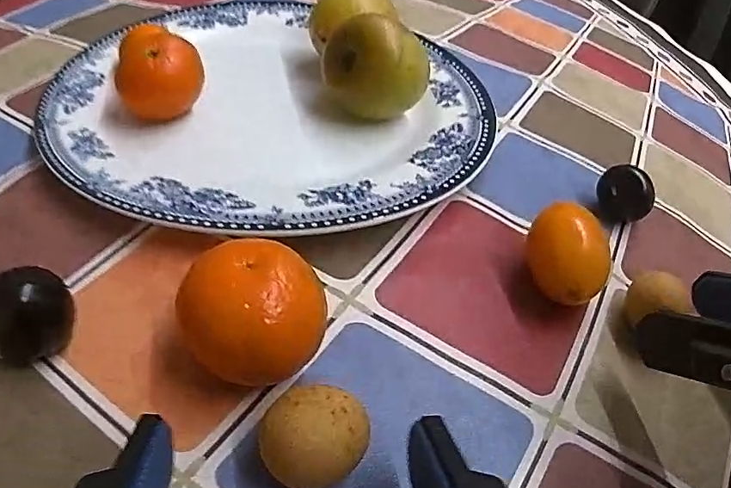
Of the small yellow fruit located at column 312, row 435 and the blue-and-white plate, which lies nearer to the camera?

the small yellow fruit

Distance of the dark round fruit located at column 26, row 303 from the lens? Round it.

13 cm

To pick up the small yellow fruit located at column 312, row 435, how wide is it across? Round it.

3 cm

